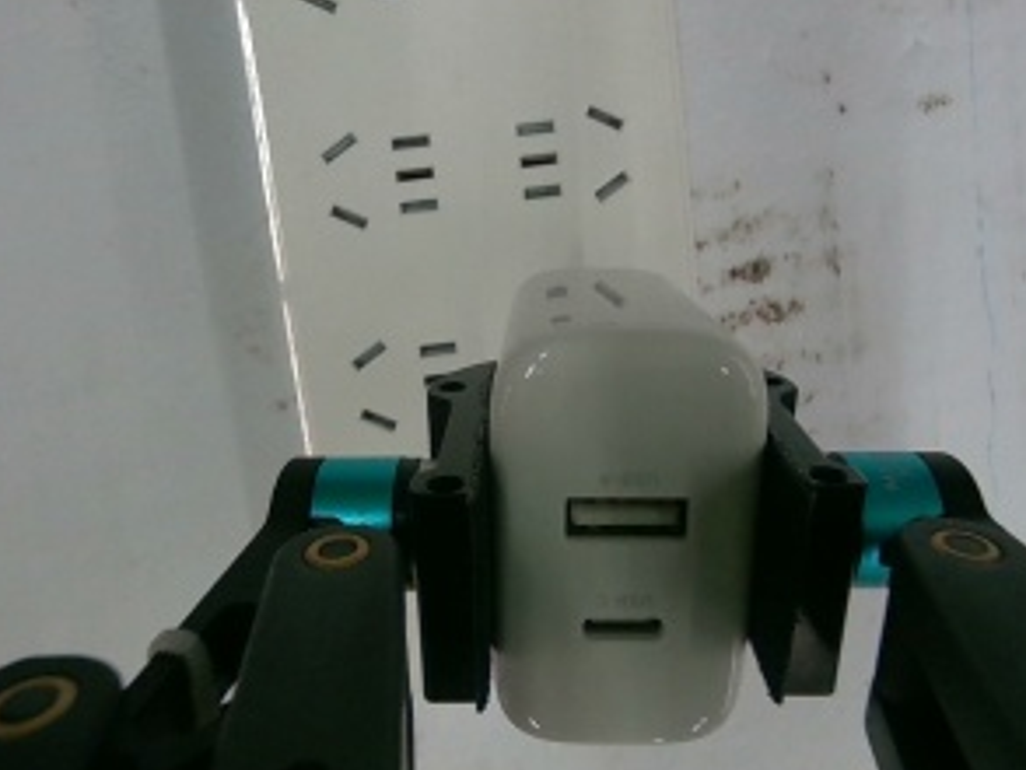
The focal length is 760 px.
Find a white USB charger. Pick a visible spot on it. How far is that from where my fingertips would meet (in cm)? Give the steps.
Where the fingertips would meet: pixel (584, 425), depth ≈ 11.2 cm
White USB charger: pixel (628, 540), depth ≈ 8.5 cm
Forward = object depth - fingertip depth = 8.5 - 11.2 = -2.7 cm
Right of the fingertips ≈ 0.3 cm
Down from the fingertips ≈ 1.1 cm
Straight-line distance = √(forward² + right² + down²) = √((-2.7)² + 0.3² + 1.1²) = 2.9 cm
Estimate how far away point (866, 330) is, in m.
0.192
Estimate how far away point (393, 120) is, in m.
0.151
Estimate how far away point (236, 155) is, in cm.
17.8
